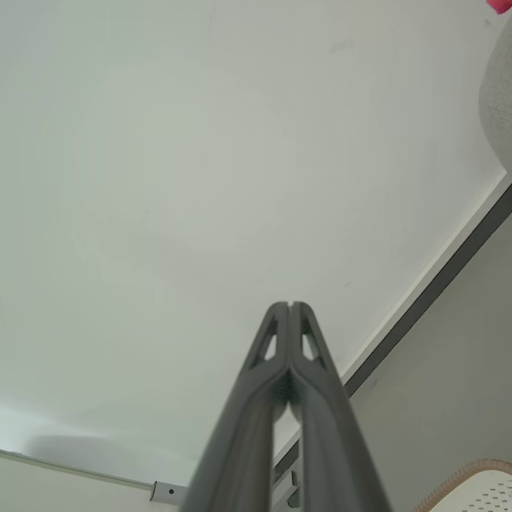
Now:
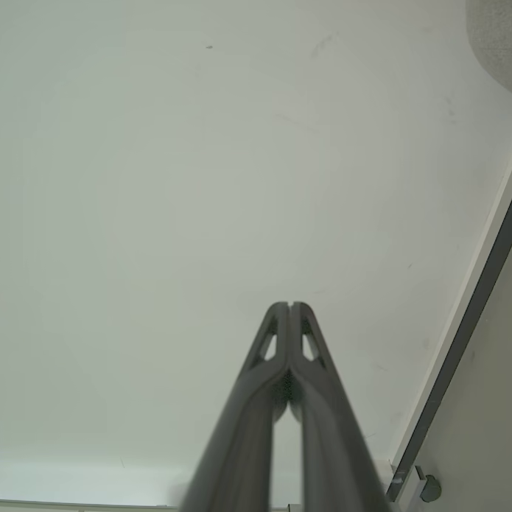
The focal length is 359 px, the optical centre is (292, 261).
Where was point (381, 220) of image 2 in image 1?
[338, 231]
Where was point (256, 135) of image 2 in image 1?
[248, 105]
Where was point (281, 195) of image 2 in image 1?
[252, 174]
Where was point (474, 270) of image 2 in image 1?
[403, 304]
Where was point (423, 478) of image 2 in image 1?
[296, 484]
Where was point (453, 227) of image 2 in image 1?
[398, 259]
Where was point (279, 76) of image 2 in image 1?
[291, 57]
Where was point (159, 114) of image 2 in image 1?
[155, 44]
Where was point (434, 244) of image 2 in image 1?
[376, 269]
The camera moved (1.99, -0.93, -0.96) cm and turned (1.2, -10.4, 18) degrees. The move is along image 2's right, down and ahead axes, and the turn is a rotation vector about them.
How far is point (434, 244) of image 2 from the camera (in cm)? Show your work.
In image 1: (376, 269)
Lens distortion: small
Corrected for the turn = (376, 269) rotated by (-1.2, 10.4, -18) degrees = (447, 239)
Shift in x = 447 − 434 = 13 px
Pixels from centre = 447 − 292 = 155 px
Depth = (focal length × move right − pixels from centre × move ahead) / shift = (359 × 1.99 − 155 × (-0.96)) / 13 = (714.41 − (-148.8)) / 13 = 863.21 / 13 = 66.4 cm
